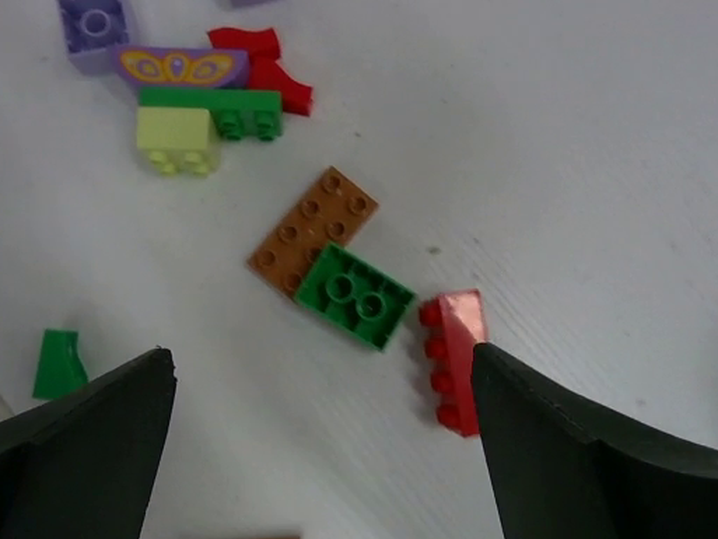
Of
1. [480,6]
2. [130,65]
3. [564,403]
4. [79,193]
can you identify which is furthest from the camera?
[480,6]

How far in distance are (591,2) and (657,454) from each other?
0.985ft

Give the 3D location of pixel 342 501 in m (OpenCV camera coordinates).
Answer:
(-0.008, 0.111, 0.261)

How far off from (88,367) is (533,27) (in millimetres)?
288

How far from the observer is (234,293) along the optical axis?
0.27 metres

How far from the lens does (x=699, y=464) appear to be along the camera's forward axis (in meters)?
0.07

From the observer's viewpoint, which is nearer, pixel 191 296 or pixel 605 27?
pixel 191 296

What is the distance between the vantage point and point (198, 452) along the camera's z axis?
258mm

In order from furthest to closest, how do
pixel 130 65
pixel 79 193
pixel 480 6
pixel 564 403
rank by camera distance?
pixel 480 6
pixel 79 193
pixel 130 65
pixel 564 403

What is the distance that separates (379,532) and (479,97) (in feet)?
0.74

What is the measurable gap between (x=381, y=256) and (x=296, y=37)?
0.12 meters

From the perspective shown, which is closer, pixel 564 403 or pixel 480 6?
pixel 564 403

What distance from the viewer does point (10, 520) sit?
73 millimetres

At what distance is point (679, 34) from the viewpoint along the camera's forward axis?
30.9cm

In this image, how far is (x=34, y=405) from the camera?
0.834 feet

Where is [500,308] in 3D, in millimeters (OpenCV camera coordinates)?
(71, 20, 280)

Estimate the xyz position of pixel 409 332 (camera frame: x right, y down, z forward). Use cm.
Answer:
(2.5, 3.1, 27.4)

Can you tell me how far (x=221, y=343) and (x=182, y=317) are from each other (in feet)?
0.08

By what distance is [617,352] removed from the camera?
0.28 metres

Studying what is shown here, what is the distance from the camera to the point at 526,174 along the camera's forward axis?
0.29 m

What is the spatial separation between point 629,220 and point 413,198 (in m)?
0.11

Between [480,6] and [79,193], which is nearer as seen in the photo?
[79,193]

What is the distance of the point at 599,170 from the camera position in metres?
0.29
